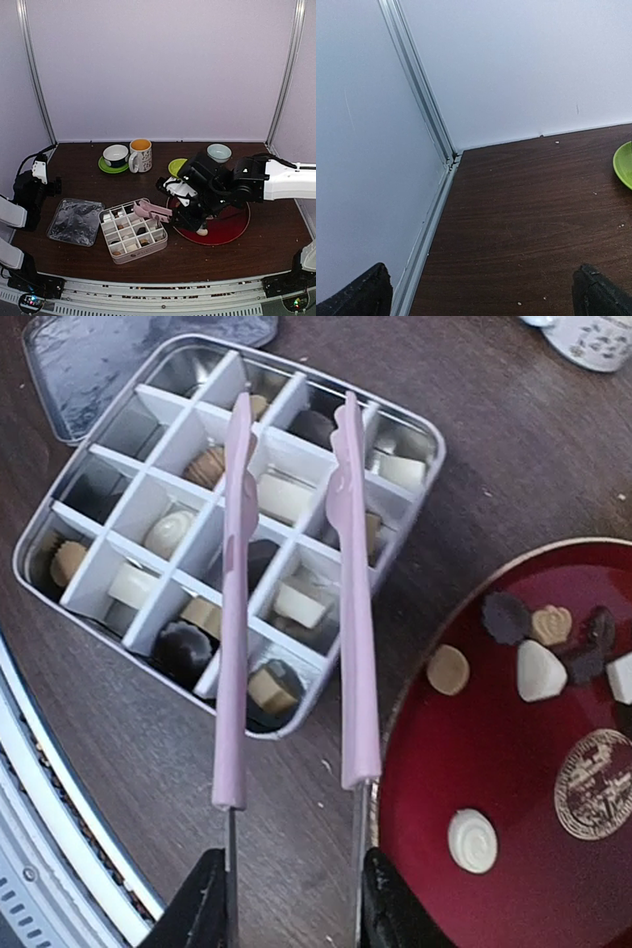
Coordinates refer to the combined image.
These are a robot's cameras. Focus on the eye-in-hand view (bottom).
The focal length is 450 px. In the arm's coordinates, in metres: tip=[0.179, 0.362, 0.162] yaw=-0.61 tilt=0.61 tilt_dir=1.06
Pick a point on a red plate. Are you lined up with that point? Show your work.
Red plate: at (491, 908)
Spot straight below the gripper: (313, 778)
Gap right in the picture ≈ 0.109 m
Gap up in the picture ≈ -0.092 m
Picture right, in the arm's axes = (cos(yaw), sin(yaw)) = (cos(-0.61), sin(-0.61)) = (0.820, -0.573)
Picture up, in the arm's axes = (-sin(yaw), cos(yaw)) = (0.573, 0.820)
Move = gap right × picture right + gap up × picture up = 0.109 × (0.820, -0.573) + (-0.092) × (0.573, 0.820) = (0.037, -0.138) m
Target = tip + move = (0.179, 0.362) + (0.037, -0.138) = (0.216, 0.224) m
Length of the move = √(0.037² + (-0.138)²) = 0.143 m
Lined up (within 0.02 m)? 0.143 ≥ 0.02, so no
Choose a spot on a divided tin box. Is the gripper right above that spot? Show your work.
Divided tin box: at (123, 646)
Spot straight below the gripper: (313, 778)
Gap right in the picture ≈ -0.089 m
Gap up in the picture ≈ 0.070 m
Picture right, in the arm's axes = (cos(yaw), sin(yaw)) = (cos(-0.61), sin(-0.61)) = (0.820, -0.573)
Picture up, in the arm's axes = (-sin(yaw), cos(yaw)) = (0.573, 0.820)
Move = gap right × picture right + gap up × picture up = -0.089 × (0.820, -0.573) + 0.070 × (0.573, 0.820) = (-0.033, 0.108) m
Target = tip + move = (0.179, 0.362) + (-0.033, 0.108) = (0.146, 0.470) m
Length of the move = √((-0.033)² + 0.108²) = 0.113 m
Lined up (within 0.02 m)? 0.113 ≥ 0.02, so no
